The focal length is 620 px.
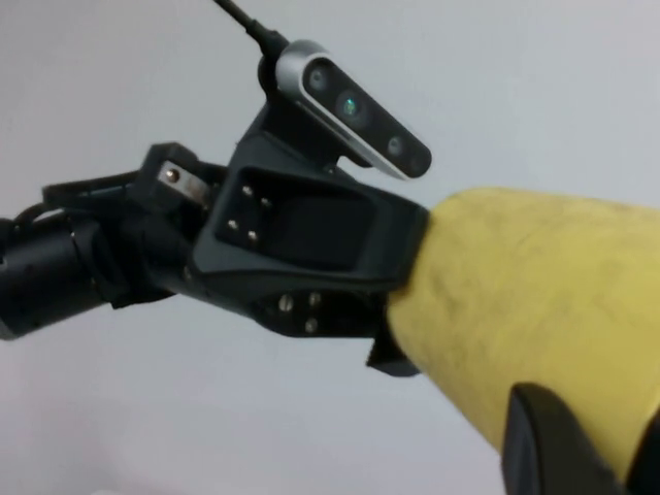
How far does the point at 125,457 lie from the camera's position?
764 mm

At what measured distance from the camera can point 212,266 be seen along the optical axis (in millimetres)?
208

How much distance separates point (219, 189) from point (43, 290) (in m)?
0.166

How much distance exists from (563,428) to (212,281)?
0.138 m

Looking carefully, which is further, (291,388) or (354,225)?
(291,388)

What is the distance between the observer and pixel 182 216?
21.9cm

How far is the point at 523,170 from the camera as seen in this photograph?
2.097 feet

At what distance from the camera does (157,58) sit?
0.654 meters

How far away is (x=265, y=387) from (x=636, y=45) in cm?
52.7

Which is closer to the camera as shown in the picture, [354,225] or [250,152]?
[354,225]

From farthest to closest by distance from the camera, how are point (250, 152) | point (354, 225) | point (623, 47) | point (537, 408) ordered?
point (623, 47) → point (250, 152) → point (354, 225) → point (537, 408)

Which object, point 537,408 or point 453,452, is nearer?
point 537,408

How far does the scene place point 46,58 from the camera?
26.32 inches

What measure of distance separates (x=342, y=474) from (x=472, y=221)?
623mm

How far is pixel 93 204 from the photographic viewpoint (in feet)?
1.029

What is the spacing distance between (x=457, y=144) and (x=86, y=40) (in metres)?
0.401

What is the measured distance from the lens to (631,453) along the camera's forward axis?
0.104 metres

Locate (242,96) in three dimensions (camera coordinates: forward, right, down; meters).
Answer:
(0.650, -0.088, -0.170)

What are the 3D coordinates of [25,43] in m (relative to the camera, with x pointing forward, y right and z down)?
(0.669, -0.321, -0.231)

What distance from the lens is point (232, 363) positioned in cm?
72.8

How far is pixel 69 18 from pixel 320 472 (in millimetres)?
570

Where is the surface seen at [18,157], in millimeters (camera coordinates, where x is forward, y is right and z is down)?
(689, -338, -113)

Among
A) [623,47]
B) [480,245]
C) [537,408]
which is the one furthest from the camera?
[623,47]
